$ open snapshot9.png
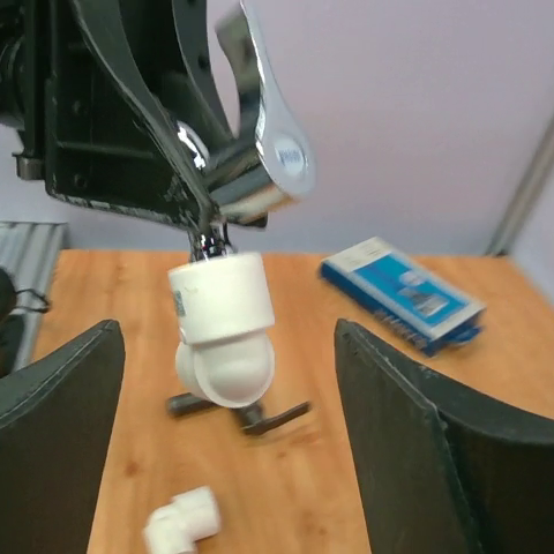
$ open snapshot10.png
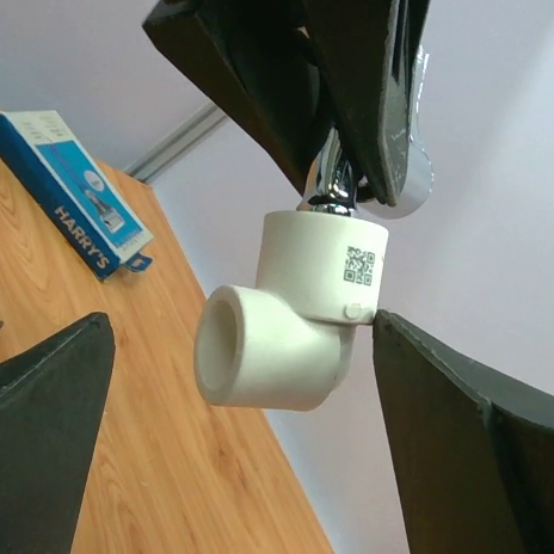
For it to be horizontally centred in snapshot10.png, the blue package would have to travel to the right.
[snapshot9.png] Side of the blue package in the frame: right.
